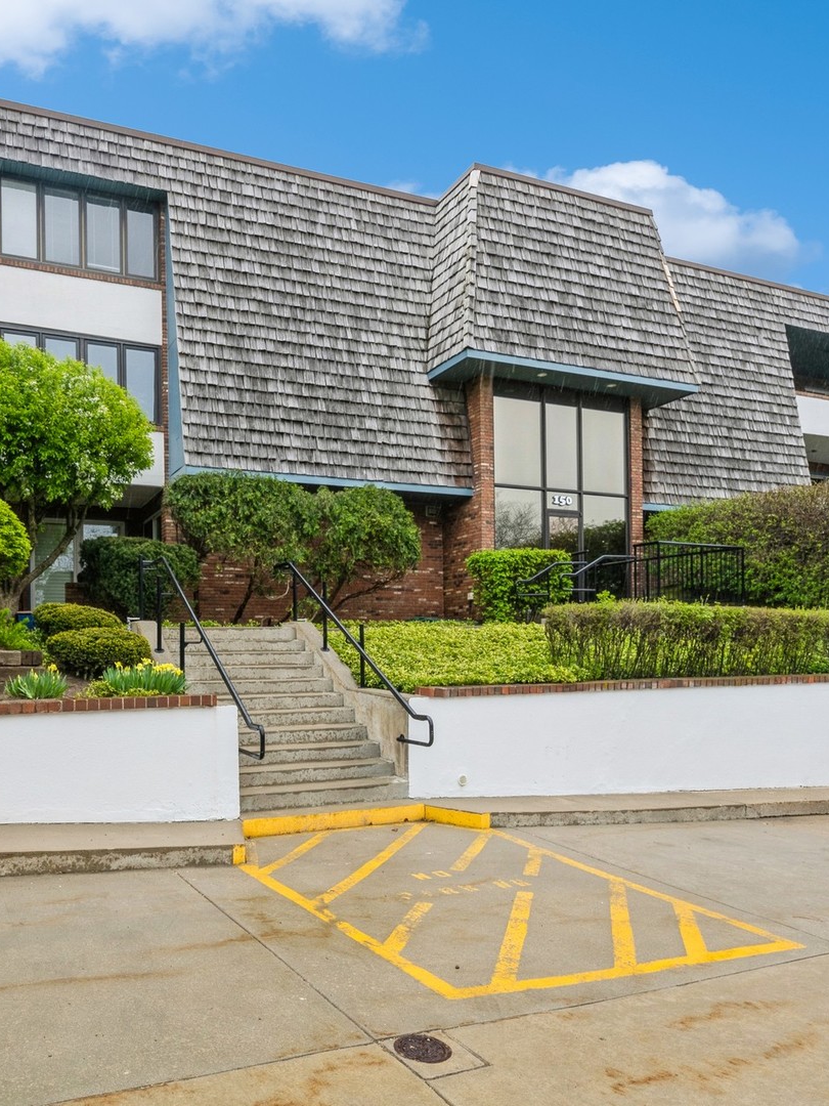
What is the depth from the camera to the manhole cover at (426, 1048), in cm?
414.5
